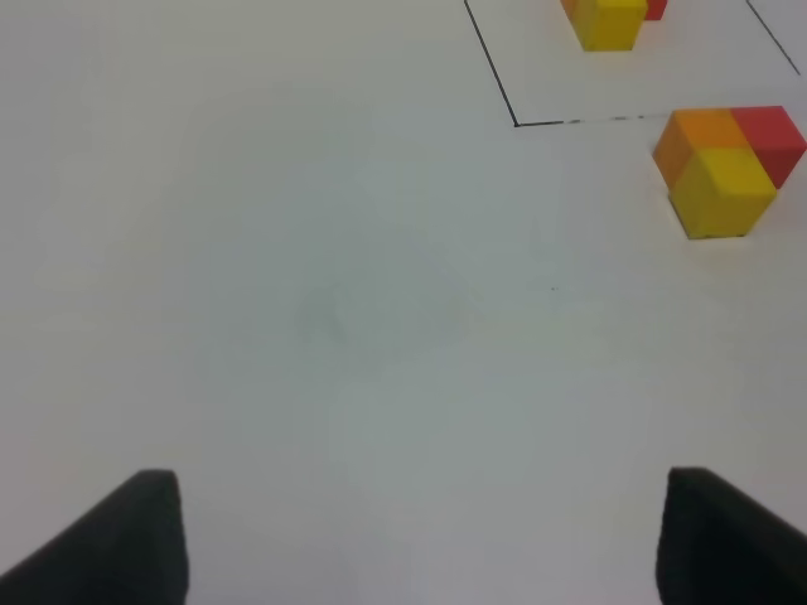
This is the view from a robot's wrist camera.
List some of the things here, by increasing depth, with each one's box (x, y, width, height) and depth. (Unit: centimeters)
- yellow cube: [671, 147, 106, 92]; 45.8 cm
- red cube: [731, 106, 76, 83]; 49.2 cm
- orange cube: [653, 110, 96, 80]; 49.4 cm

